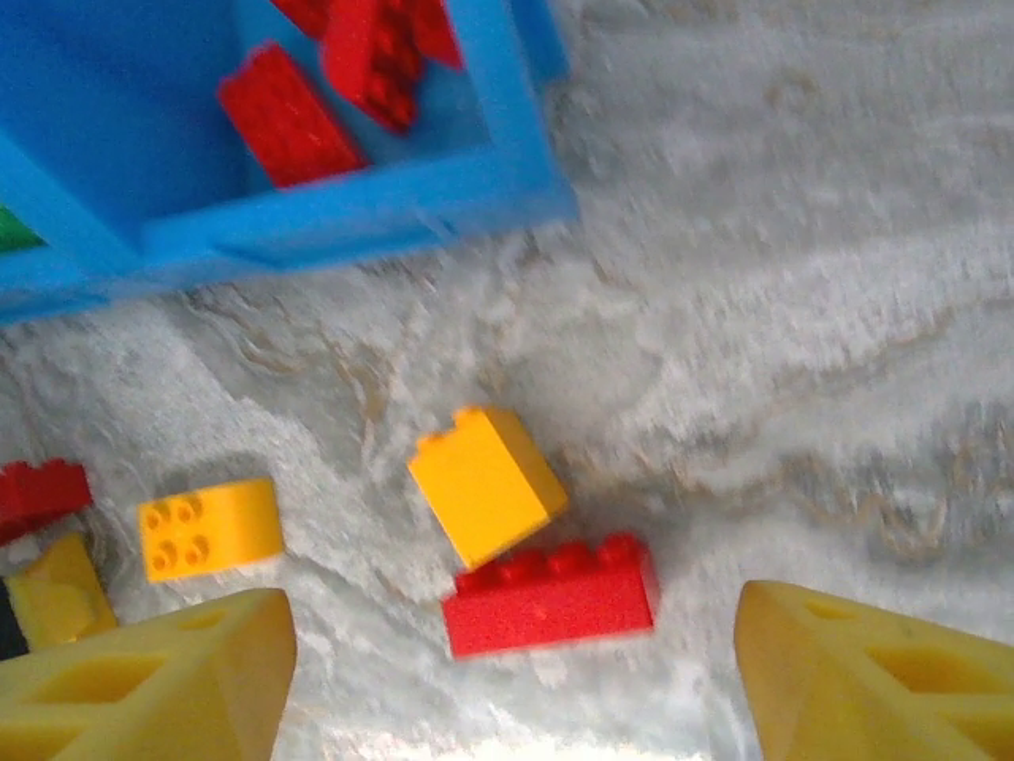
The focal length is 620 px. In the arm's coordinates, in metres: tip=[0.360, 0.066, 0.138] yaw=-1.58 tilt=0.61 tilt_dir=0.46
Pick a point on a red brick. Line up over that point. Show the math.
Red brick: at (552, 595)
Spot straight below the gripper: (624, 517)
Error right in the picture ≈ -0.018 m
Error up in the picture ≈ -0.019 m
Picture right, in the arm's axes = (cos(yaw), sin(yaw)) = (cos(-1.58), sin(-1.58)) = (-0.009, -1.000)
Picture up, in the arm's axes = (-sin(yaw), cos(yaw)) = (1.000, -0.009)
Move = error right × picture right + error up × picture up = -0.018 × (-0.009, -1.000) + (-0.019) × (1.000, -0.009) = (-0.019, 0.018) m
New position = tip + move = (0.360, 0.066) + (-0.019, 0.018) = (0.341, 0.084) m
Distance to move = √((-0.019)² + 0.018²) = 0.026 m
Already lined up (within 0.02 m)? 0.026 ≥ 0.02, so no
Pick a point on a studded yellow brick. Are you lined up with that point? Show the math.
Studded yellow brick: at (208, 528)
Spot straight below the gripper: (624, 517)
Error right in the picture ≈ -0.155 m
Error up in the picture ≈ -0.005 m
Picture right, in the arm's axes = (cos(yaw), sin(yaw)) = (cos(-1.58), sin(-1.58)) = (-0.009, -1.000)
Picture up, in the arm's axes = (-sin(yaw), cos(yaw)) = (1.000, -0.009)
Move = error right × picture right + error up × picture up = -0.155 × (-0.009, -1.000) + (-0.005) × (1.000, -0.009) = (-0.004, 0.155) m
New position = tip + move = (0.360, 0.066) + (-0.004, 0.155) = (0.356, 0.221) m
Distance to move = √((-0.004)² + 0.155²) = 0.155 m
Lined up (within 0.02 m)? 0.155 ≥ 0.02, so no
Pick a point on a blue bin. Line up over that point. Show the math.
Blue bin: at (363, 206)
Spot straight below the gripper: (624, 517)
Error right in the picture ≈ -0.064 m
Error up in the picture ≈ 0.095 m
Picture right, in the arm's axes = (cos(yaw), sin(yaw)) = (cos(-1.58), sin(-1.58)) = (-0.009, -1.000)
Picture up, in the arm's axes = (-sin(yaw), cos(yaw)) = (1.000, -0.009)
Move = error right × picture right + error up × picture up = -0.064 × (-0.009, -1.000) + 0.095 × (1.000, -0.009) = (0.096, 0.063) m
New position = tip + move = (0.360, 0.066) + (0.096, 0.063) = (0.456, 0.129) m
Distance to move = √(0.096² + 0.063²) = 0.115 m
Already lined up (within 0.02 m)? 0.115 ≥ 0.02, so no
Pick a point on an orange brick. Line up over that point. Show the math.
Orange brick: at (487, 485)
Spot straight below the gripper: (624, 517)
Error right in the picture ≈ -0.036 m
Error up in the picture ≈ 0.013 m
Picture right, in the arm's axes = (cos(yaw), sin(yaw)) = (cos(-1.58), sin(-1.58)) = (-0.009, -1.000)
Picture up, in the arm's axes = (-sin(yaw), cos(yaw)) = (1.000, -0.009)
Move = error right × picture right + error up × picture up = -0.036 × (-0.009, -1.000) + 0.013 × (1.000, -0.009) = (0.013, 0.036) m
New position = tip + move = (0.360, 0.066) + (0.013, 0.036) = (0.373, 0.102) m
Distance to move = √(0.013² + 0.036²) = 0.038 m
Already lined up (within 0.02 m)? 0.038 ≥ 0.02, so no
